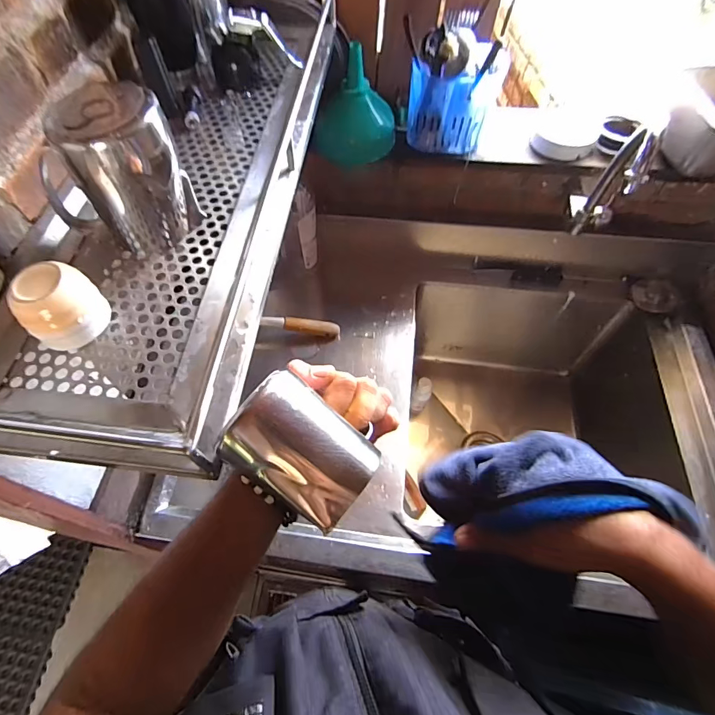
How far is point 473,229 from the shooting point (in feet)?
2.942

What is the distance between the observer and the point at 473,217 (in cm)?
86.4

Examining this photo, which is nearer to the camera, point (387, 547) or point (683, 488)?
point (387, 547)

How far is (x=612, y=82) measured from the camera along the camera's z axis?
1.424 m

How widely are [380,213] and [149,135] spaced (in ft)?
1.937

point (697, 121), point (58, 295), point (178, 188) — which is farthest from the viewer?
point (697, 121)

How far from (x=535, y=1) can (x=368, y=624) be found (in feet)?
6.552

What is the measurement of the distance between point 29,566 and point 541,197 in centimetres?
172.0

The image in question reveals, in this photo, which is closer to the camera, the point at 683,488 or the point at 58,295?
the point at 58,295

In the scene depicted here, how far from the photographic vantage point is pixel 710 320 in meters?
0.836

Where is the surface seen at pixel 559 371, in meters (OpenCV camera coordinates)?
(0.517, 0.042, 1.124)

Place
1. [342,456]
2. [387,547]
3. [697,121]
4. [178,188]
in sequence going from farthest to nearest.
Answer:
[697,121] → [387,547] → [178,188] → [342,456]

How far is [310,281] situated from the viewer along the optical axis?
0.927 meters

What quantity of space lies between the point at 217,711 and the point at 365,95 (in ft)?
2.600

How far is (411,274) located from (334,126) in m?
0.521

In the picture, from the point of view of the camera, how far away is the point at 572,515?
12.08 inches

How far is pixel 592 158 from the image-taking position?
0.736 meters

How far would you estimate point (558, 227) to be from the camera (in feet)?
2.726

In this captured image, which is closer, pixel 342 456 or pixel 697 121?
pixel 342 456

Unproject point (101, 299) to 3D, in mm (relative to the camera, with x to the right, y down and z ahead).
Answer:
(-225, -50, 346)

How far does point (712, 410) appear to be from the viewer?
2.447 ft

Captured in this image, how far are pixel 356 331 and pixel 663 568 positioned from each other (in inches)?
24.50

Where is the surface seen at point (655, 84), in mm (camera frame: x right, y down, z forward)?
(843, -775, 1316)
